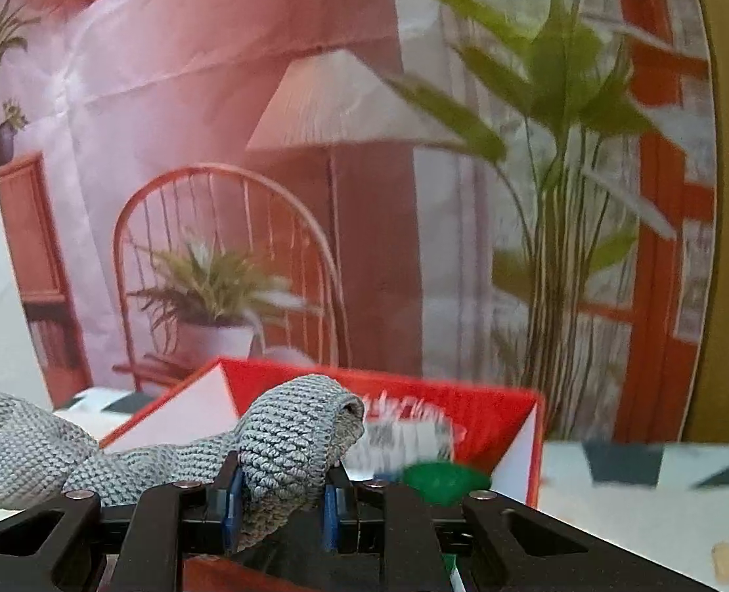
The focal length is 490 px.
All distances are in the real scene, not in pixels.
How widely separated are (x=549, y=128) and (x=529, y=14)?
14.3cm

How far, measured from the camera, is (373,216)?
0.64m

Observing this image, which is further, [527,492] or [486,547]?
[527,492]

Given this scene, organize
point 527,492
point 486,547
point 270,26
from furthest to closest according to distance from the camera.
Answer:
point 270,26, point 527,492, point 486,547

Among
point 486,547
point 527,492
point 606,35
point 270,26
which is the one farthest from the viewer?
point 270,26

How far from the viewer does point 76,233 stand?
785 millimetres

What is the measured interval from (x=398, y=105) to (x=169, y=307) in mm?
490

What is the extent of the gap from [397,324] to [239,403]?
272 mm

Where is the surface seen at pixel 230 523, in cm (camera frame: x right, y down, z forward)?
(-2.5, 4.4, 8.4)

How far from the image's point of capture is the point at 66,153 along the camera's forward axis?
0.74m

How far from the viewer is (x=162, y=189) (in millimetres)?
707

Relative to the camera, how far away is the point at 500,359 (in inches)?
25.30

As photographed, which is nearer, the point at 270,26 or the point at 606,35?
the point at 606,35

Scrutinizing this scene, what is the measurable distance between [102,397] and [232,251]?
0.31 m

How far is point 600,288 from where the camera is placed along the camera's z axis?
571mm

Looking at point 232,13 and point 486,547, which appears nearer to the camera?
point 486,547

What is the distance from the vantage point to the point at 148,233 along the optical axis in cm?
74.1

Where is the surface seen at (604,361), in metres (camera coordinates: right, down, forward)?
(0.321, 0.077, 0.591)

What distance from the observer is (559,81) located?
51.3cm

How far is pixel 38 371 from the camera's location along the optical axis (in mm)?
1058

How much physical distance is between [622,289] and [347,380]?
15.02 inches

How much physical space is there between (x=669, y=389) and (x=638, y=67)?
40.8cm

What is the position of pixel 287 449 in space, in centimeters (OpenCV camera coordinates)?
(-1.9, 3.8, 11.6)
